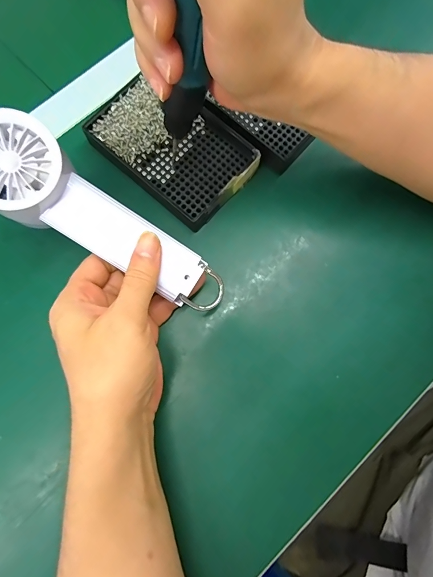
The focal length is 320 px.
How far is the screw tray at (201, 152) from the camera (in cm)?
29.0
